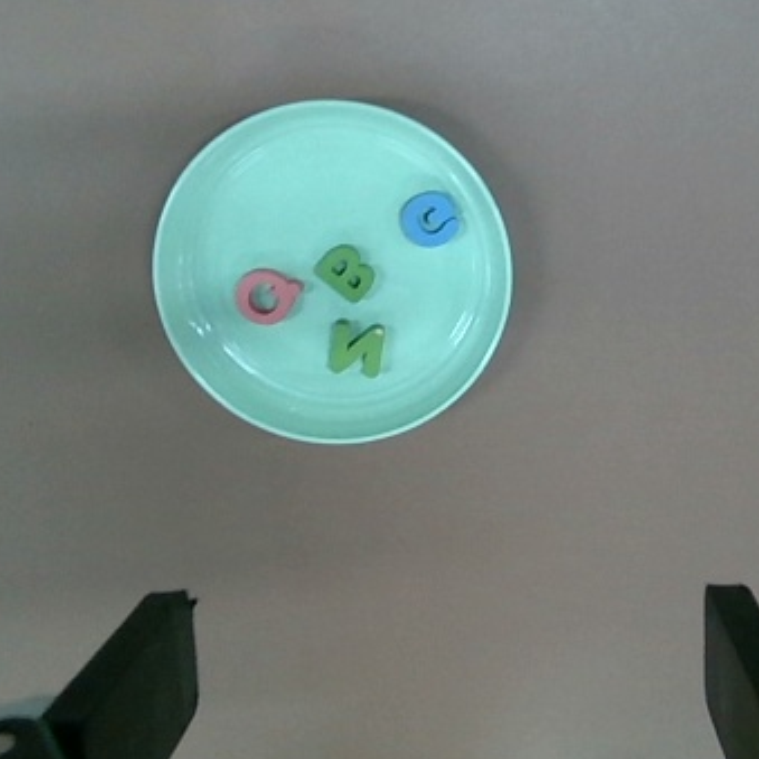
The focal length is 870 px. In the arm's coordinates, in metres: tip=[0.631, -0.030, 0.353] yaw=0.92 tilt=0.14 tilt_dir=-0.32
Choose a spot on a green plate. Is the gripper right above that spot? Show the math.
Green plate: at (310, 177)
Going straight down, the gripper lands at: (452, 241)
Gap right in the picture ≈ -0.079 m
Gap up in the picture ≈ 0.038 m
Picture right, in the arm's axes = (cos(yaw), sin(yaw)) = (cos(0.92), sin(0.92)) = (0.606, 0.796)
Picture up, in the arm's axes = (-sin(yaw), cos(yaw)) = (-0.796, 0.606)
Move = gap right × picture right + gap up × picture up = -0.079 × (0.606, 0.796) + 0.038 × (-0.796, 0.606) = (-0.078, -0.040) m
Target = tip + move = (0.631, -0.030) + (-0.078, -0.040) = (0.553, -0.070) m
Length of the move = √((-0.078)² + (-0.040)²) = 0.088 m
Lined up (within 0.02 m)? 0.088 ≥ 0.02, so no
